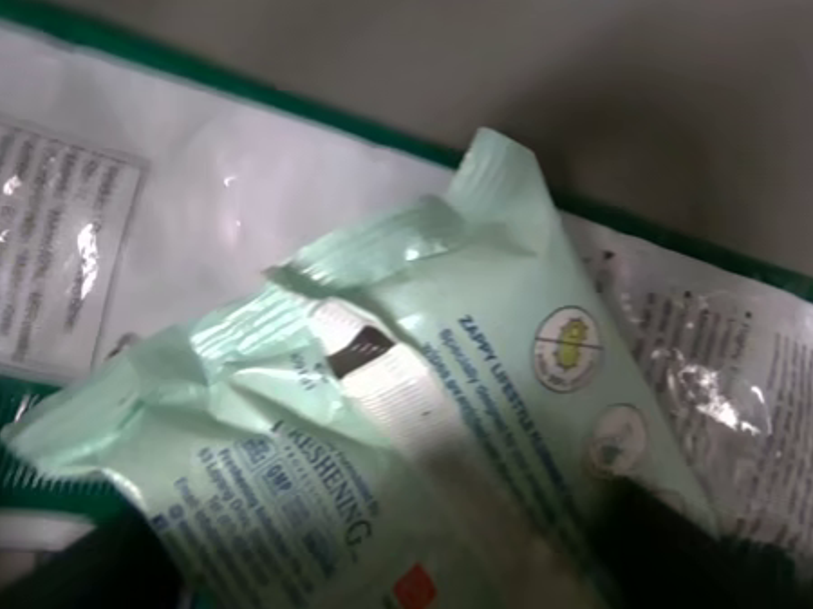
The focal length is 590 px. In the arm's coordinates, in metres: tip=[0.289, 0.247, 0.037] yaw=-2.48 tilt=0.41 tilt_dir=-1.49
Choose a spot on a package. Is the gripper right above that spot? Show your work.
Package: pixel (295, 427)
Spot straight below the gripper: (389, 508)
Gap right in the picture ≈ -0.016 m
Gap up in the picture ≈ 0.019 m
Picture right, in the arm's axes = (cos(yaw), sin(yaw)) = (cos(-2.48), sin(-2.48)) = (-0.789, -0.614)
Picture up, in the arm's axes = (-sin(yaw), cos(yaw)) = (0.614, -0.789)
Move = gap right * picture right + gap up * picture up = -0.016 * (-0.789, -0.614) + 0.019 * (0.614, -0.789) = (0.024, -0.005) m
Target = tip + move = (0.289, 0.247) + (0.024, -0.005) = (0.313, 0.242) m
Length of the move = sqrt(0.024^2 + (-0.005)^2) = 0.025 m
Lined up (within 0.02 m)? 0.025 >= 0.02, so no
